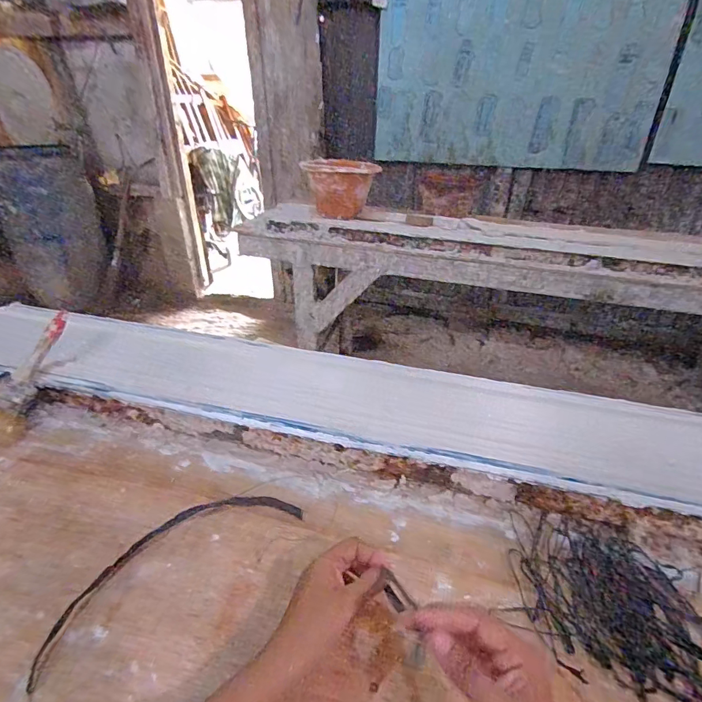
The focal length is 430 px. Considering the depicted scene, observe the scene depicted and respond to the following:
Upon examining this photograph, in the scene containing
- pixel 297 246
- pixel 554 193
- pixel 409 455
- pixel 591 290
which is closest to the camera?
pixel 409 455

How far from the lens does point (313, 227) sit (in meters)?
1.457

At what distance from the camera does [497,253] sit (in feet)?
4.277

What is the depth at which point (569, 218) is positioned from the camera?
2054 mm

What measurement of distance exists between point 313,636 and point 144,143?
267.6cm

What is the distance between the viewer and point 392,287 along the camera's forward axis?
234.9 cm

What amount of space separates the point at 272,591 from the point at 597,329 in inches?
88.91

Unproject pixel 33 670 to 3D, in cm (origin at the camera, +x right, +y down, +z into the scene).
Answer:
(-26.6, 26.7, 36.1)

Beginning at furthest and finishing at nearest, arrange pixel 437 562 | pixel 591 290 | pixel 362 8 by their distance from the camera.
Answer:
pixel 362 8
pixel 591 290
pixel 437 562

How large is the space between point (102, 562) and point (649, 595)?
547mm

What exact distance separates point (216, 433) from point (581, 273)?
1129mm

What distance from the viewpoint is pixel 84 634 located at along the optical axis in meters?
0.385

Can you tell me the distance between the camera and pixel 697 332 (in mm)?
2039

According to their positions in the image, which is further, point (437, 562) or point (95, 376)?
point (95, 376)

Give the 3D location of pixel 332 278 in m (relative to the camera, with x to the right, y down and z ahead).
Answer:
(-0.064, -0.250, 1.477)

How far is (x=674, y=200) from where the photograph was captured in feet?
6.283

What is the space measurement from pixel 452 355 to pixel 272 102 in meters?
1.542

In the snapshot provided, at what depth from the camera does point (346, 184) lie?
1.333 meters

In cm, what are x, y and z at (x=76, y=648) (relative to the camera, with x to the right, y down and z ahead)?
(-24.0, 25.9, 37.6)

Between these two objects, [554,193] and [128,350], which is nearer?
[128,350]

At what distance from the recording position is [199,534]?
0.477 metres

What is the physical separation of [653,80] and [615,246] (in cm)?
90.1

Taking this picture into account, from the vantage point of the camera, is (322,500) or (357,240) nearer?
(322,500)
